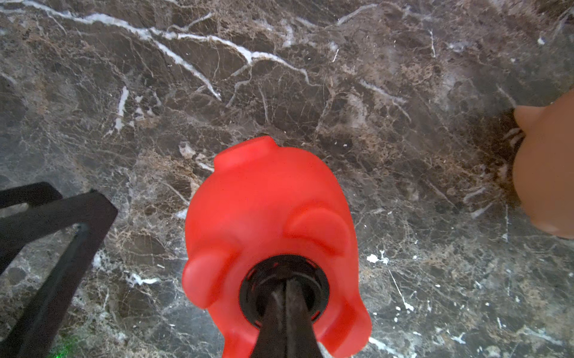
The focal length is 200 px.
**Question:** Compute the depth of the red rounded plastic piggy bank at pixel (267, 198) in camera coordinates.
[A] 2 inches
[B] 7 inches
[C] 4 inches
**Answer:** [C] 4 inches

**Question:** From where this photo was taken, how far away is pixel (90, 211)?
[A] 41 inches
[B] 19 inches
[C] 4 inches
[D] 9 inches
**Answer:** [C] 4 inches

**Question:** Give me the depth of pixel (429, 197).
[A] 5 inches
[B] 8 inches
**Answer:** [B] 8 inches

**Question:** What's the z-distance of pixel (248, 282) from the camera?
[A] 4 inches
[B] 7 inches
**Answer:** [A] 4 inches

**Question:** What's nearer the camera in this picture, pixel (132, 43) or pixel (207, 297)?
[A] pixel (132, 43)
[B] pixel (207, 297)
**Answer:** [B] pixel (207, 297)

